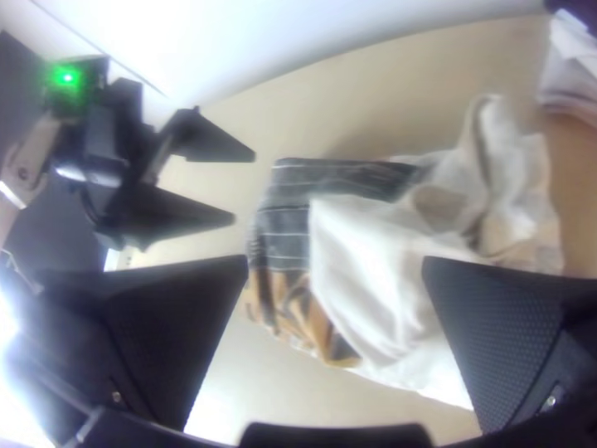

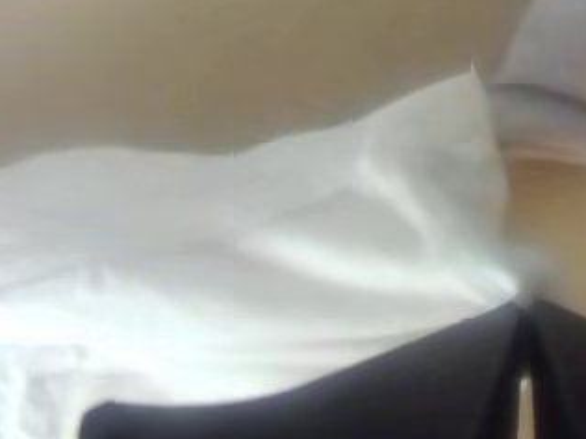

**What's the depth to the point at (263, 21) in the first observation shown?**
About 58.1cm.

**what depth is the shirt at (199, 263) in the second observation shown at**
About 25.6cm.

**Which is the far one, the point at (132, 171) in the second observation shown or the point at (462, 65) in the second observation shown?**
The point at (132, 171) in the second observation shown.

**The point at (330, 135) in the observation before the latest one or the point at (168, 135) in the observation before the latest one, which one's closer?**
The point at (168, 135) in the observation before the latest one.

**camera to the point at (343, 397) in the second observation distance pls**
About 6.1cm.

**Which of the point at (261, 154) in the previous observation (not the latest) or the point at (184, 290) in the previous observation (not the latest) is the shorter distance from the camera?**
The point at (184, 290) in the previous observation (not the latest).

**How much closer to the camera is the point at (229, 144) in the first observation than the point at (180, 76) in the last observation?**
4.1cm.

